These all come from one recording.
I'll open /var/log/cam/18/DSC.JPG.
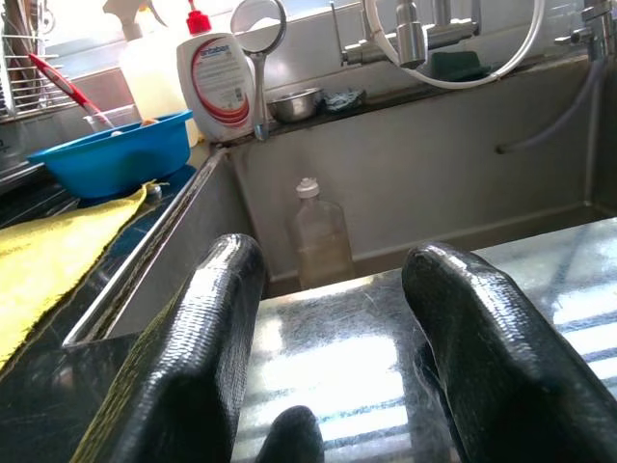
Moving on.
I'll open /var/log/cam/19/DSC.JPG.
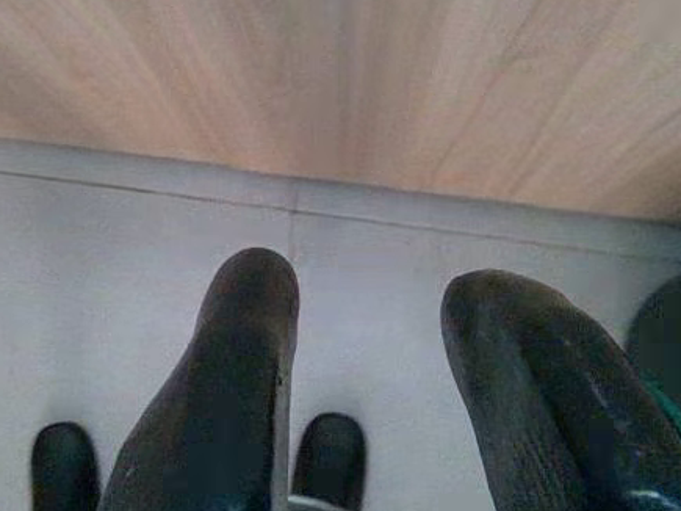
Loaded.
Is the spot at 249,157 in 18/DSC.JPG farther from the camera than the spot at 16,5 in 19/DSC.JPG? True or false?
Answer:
true
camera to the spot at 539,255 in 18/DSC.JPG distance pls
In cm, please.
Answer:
13.0 cm
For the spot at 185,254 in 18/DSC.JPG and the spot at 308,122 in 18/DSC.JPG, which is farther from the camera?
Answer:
the spot at 308,122 in 18/DSC.JPG
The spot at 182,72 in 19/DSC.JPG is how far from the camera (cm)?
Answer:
43.6 cm
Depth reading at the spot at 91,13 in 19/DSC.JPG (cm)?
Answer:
36.6 cm
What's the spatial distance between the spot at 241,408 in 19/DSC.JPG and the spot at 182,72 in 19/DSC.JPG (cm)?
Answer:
41.3 cm
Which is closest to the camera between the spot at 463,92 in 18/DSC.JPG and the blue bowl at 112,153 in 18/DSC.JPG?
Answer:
the blue bowl at 112,153 in 18/DSC.JPG
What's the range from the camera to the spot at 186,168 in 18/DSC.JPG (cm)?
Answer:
43.5 cm
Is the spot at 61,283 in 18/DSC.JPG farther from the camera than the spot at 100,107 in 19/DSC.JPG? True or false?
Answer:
false
